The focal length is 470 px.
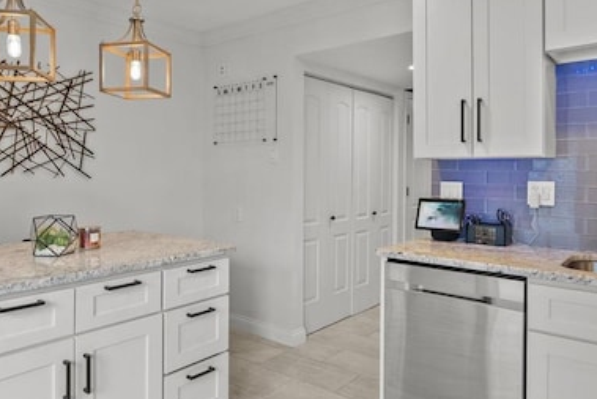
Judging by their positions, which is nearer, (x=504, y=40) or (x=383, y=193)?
(x=504, y=40)

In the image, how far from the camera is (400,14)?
3016 mm

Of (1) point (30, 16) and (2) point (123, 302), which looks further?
(2) point (123, 302)

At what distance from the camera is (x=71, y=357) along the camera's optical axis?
192 cm

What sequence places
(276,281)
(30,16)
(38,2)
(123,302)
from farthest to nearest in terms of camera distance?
(276,281) → (38,2) → (123,302) → (30,16)

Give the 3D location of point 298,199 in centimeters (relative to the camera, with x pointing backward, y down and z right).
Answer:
(-374, -1, 0)

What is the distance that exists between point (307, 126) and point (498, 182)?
1.63 metres

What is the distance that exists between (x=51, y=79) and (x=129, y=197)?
1.93 metres

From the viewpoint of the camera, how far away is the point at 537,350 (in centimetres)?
203

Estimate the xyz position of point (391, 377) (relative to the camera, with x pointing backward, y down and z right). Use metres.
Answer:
(-2.47, 0.89, 0.47)

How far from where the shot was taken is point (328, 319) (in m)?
4.23

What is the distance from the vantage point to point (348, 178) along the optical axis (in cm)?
433

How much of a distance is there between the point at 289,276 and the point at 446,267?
1727 mm

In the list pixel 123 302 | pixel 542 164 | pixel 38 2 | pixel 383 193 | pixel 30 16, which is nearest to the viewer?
pixel 30 16

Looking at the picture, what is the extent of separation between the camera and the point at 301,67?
3.66 metres

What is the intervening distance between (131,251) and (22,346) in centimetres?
65

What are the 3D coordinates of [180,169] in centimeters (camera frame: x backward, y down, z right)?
(-413, -27, -105)

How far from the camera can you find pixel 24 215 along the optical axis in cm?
316

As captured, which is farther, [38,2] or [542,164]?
[38,2]

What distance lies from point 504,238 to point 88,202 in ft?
9.31

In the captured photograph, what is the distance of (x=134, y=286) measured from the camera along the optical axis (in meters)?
2.13

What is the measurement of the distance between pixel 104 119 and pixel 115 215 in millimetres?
753

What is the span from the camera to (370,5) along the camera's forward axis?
10.3 ft
